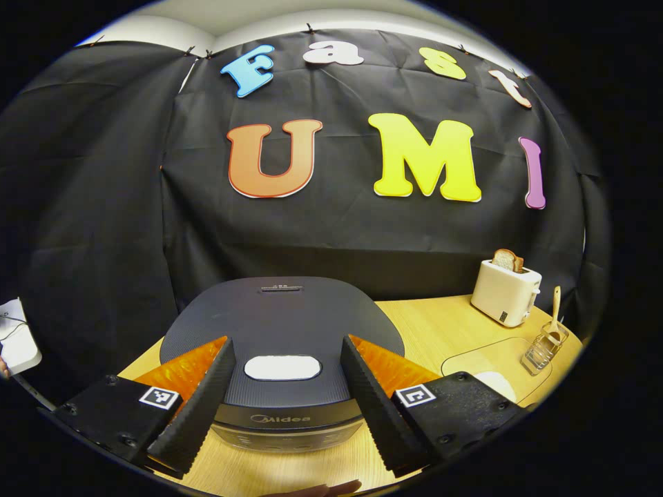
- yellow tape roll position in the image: No yellow tape roll in view
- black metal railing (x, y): No black metal railing in view
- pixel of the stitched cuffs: Not in the image
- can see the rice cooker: Yes
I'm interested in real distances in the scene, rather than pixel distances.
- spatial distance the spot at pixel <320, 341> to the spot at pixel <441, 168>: 57.1cm
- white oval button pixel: <283, 368>
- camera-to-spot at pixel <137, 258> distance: 49.2cm
